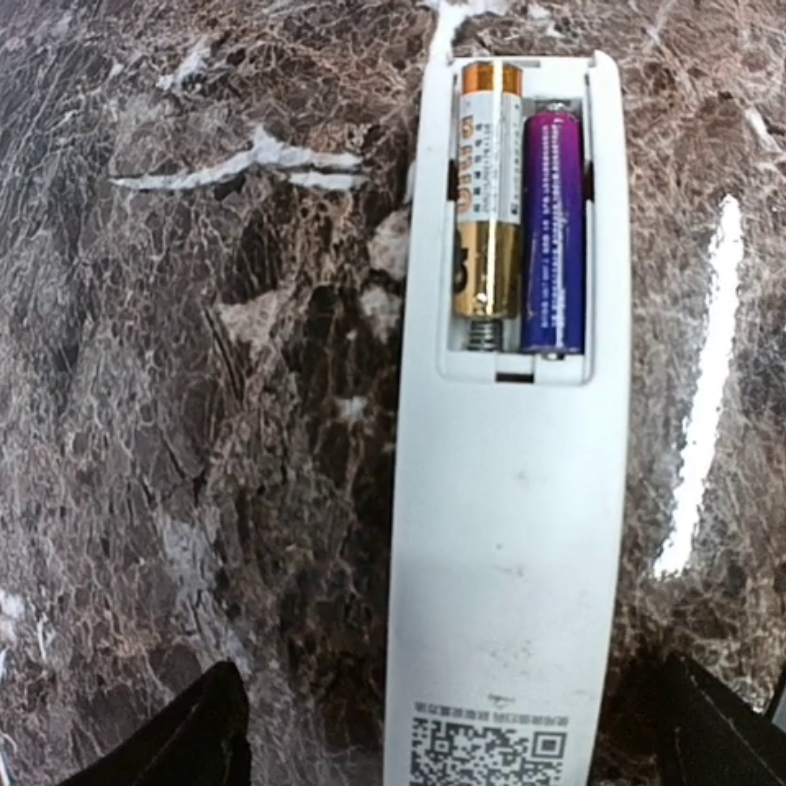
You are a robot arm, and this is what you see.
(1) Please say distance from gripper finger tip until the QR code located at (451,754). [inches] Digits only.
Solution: 0.5
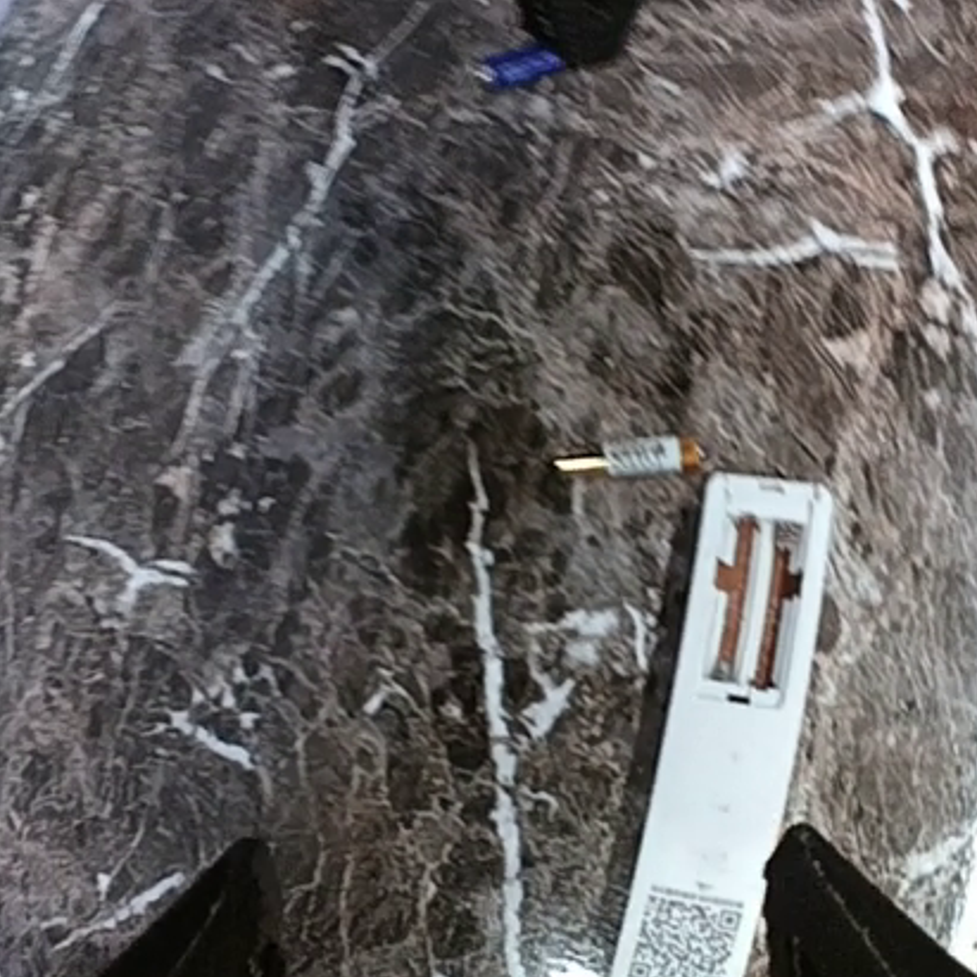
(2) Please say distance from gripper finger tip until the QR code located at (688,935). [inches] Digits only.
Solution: 4.9
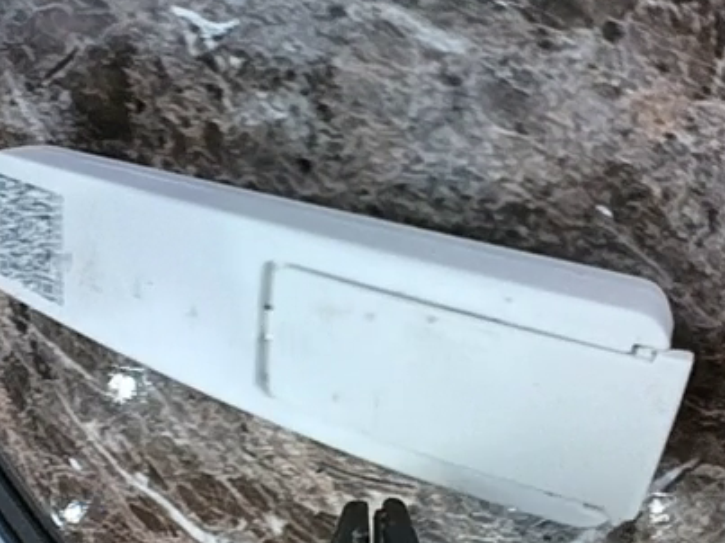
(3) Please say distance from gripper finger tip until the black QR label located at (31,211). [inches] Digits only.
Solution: 3.8
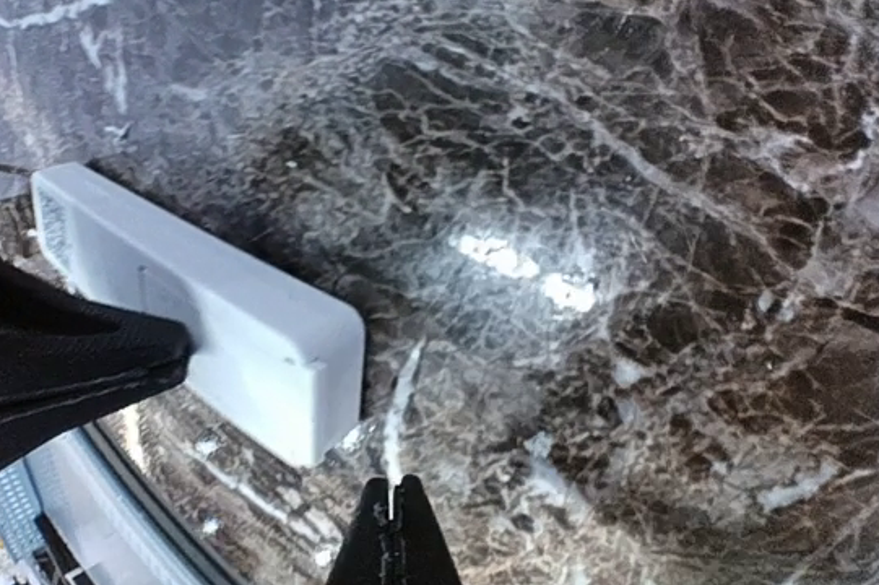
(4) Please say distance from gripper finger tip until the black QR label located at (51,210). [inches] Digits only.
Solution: 5.9
